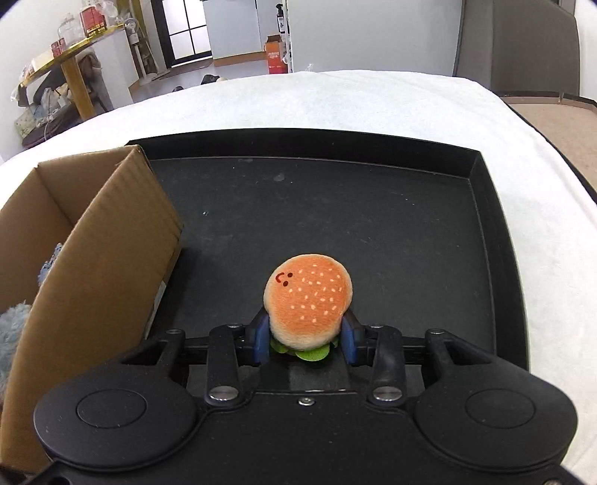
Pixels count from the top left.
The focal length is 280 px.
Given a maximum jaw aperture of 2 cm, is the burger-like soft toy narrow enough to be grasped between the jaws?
No

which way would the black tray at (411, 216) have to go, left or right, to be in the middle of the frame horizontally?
Left

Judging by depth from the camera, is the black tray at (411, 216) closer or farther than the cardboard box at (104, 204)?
Farther

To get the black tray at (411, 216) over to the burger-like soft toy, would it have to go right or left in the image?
Left

